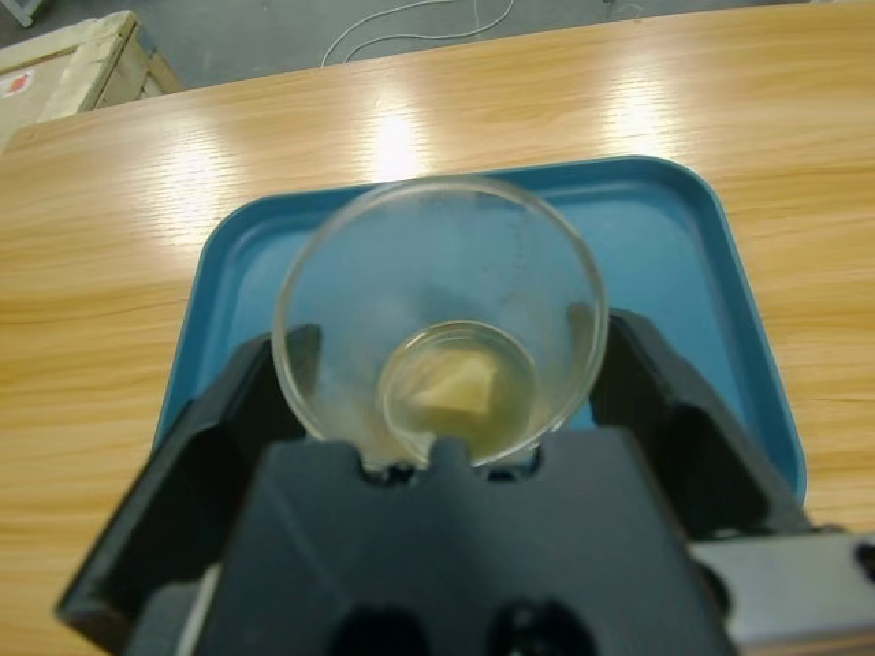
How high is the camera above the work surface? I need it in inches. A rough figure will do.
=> 6 in
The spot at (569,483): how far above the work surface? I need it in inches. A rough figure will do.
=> 4 in
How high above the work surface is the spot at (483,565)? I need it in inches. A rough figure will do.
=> 4 in
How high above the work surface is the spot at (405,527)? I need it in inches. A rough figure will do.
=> 4 in
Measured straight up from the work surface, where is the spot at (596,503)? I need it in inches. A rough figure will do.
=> 4 in
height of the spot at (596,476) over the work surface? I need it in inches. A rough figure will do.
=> 4 in
